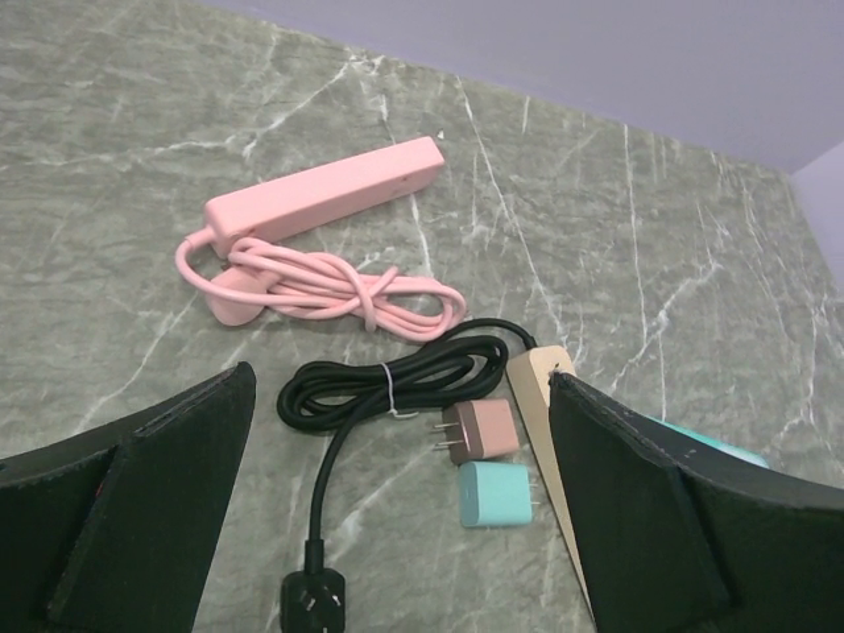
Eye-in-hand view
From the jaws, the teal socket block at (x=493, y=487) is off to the right as seen in the photo.
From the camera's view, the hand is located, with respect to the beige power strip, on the left.
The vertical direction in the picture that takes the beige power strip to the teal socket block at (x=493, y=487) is down.
